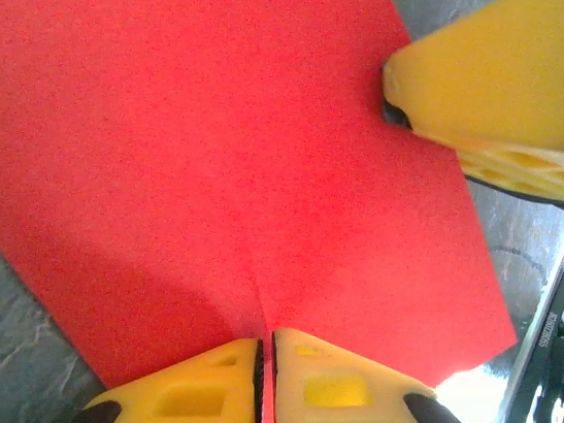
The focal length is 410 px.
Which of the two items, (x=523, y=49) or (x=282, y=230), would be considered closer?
(x=523, y=49)

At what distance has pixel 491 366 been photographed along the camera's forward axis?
25.4 cm

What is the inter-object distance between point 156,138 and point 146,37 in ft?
0.058

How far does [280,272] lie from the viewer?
0.094 m

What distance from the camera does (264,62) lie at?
8.4cm

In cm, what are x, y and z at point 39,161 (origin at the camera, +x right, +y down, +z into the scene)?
(-3.8, -0.8, 6.1)

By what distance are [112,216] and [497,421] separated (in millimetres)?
303

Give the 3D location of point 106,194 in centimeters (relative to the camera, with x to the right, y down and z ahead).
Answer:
(-3.0, -0.3, 6.8)

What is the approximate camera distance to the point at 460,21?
0.078 meters

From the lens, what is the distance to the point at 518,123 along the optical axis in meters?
0.073

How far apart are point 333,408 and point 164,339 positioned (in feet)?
0.115

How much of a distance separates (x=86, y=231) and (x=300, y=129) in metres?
0.049

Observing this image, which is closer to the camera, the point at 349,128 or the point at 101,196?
the point at 101,196

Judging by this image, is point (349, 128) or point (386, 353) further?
point (386, 353)

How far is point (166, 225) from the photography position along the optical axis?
0.249 ft

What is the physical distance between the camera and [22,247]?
0.061m

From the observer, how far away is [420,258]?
12.2 centimetres

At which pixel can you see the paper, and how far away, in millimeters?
[228, 160], 82 millimeters
